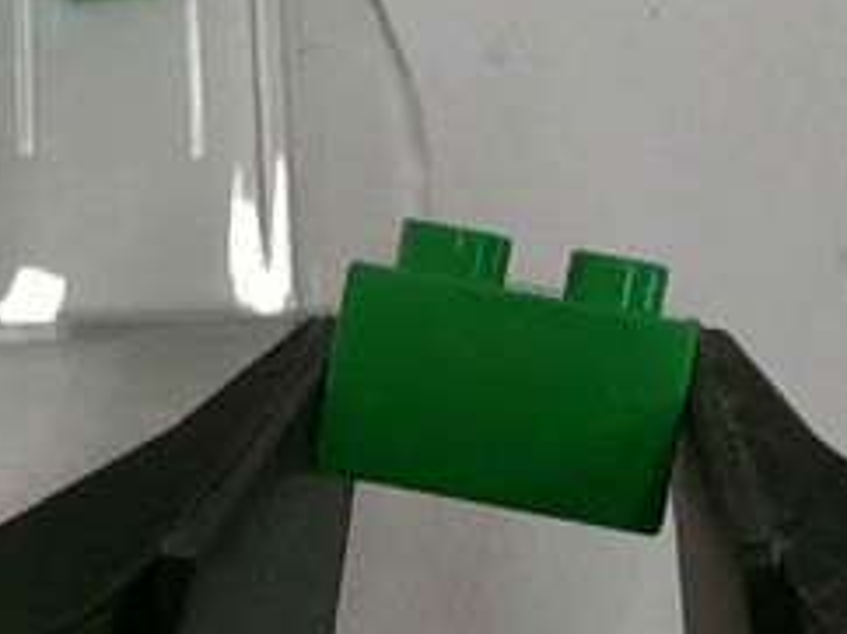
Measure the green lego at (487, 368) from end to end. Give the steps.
Actual span ≈ 3.1 cm
Endpoints: (338, 341), (682, 405)
Apparent span = √((682 - 338)² + (405 - 341)²) = 350 px
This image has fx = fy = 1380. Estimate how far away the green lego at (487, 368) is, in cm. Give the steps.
Distance from the camera = focal length · actual span / apparent span = 1380 · 3.1 / 350 = 12.2 cm
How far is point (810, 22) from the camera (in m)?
0.353
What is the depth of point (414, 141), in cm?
29.7
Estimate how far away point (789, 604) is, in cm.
7.5
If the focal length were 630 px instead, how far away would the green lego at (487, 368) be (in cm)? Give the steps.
Distance from the camera = focal length · actual span / apparent span = 630 · 3.1 / 350 = 5.6 cm
